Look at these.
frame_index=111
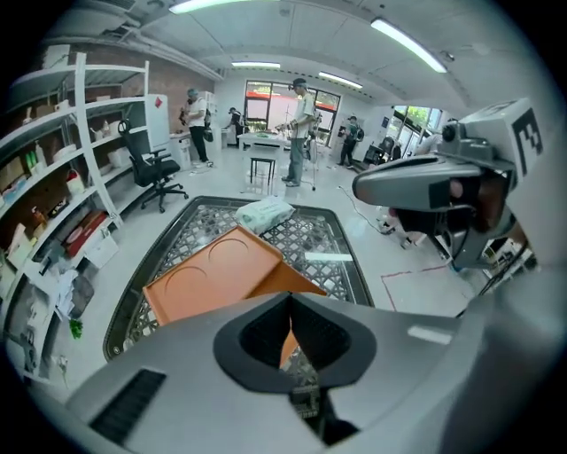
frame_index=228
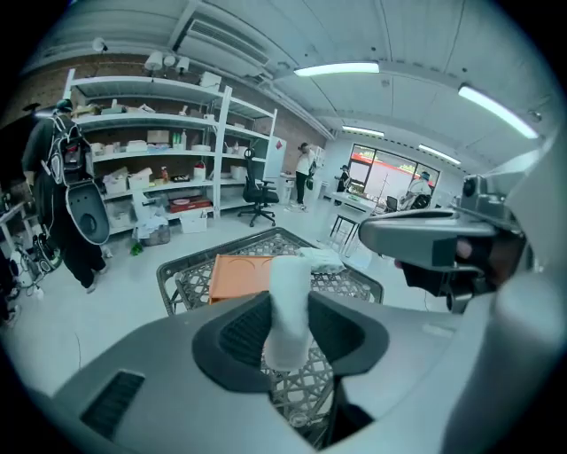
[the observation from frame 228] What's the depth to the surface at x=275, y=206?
about 3.1 m
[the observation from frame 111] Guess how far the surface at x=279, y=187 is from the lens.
about 2.1 m
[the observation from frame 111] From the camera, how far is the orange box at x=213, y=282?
about 0.2 m
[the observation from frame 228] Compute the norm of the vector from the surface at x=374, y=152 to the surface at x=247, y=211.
about 4.7 m
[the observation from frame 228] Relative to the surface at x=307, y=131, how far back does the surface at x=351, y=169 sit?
about 0.8 m
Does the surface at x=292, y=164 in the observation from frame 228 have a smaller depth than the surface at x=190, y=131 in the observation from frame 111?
no
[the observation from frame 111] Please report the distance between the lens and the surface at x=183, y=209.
about 0.4 m
